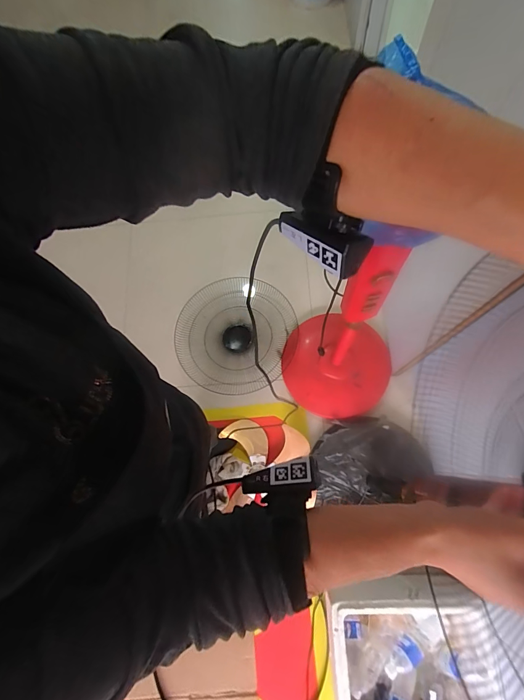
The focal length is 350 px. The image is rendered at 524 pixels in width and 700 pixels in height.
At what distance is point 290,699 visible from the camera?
116.0 centimetres

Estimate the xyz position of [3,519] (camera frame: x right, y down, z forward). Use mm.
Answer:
(-129, 84, 175)

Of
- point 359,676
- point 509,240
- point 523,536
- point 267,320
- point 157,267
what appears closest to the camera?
point 509,240

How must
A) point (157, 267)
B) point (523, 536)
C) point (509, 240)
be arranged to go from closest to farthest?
point (509, 240) → point (523, 536) → point (157, 267)

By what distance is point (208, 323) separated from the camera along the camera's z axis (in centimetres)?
157.1

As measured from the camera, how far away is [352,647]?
1.15m

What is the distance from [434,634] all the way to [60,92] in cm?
150.6

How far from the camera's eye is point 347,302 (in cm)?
83.7

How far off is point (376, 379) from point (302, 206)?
1192 mm

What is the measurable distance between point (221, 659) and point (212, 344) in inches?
44.88

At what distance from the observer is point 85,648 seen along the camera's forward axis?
0.20 meters

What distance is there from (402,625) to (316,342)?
3.287 ft

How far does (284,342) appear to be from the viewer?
150.3 cm

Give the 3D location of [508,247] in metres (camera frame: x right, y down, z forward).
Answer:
(0.119, -0.050, 0.170)

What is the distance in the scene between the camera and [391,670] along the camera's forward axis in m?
1.06

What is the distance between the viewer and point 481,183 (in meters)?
0.16

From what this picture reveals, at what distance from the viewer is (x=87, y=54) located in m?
0.17

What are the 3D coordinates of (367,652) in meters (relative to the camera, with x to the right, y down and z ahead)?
(0.339, 0.974, 1.135)

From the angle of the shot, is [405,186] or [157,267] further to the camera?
[157,267]

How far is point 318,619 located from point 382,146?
1.46m

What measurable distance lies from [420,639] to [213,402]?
102.6 cm

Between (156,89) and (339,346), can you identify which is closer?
(156,89)

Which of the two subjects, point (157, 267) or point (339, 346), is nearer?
point (339, 346)
